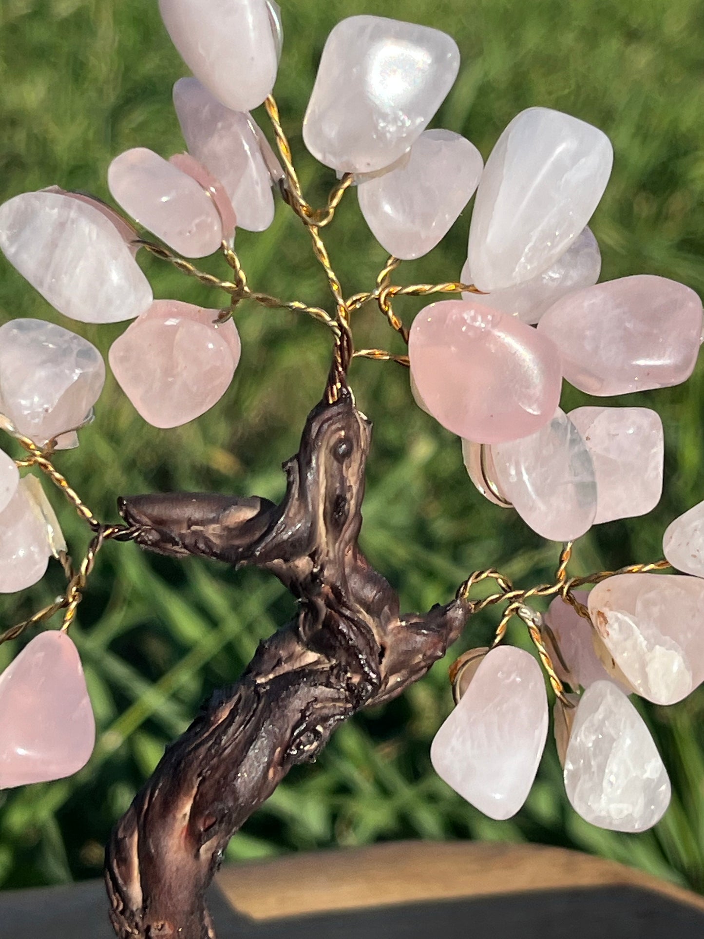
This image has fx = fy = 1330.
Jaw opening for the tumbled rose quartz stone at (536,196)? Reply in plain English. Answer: My estimate is 1.4 cm.
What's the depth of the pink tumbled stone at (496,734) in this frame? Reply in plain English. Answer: Depth: 17.6 cm.
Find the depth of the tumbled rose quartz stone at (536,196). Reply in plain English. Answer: I'd estimate 16.5 cm.
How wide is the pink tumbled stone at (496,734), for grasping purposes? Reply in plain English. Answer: 1.3 cm
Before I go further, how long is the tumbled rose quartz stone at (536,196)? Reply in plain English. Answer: Roughly 2.4 cm.
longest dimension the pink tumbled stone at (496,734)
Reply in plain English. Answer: I'd say 2.2 cm.
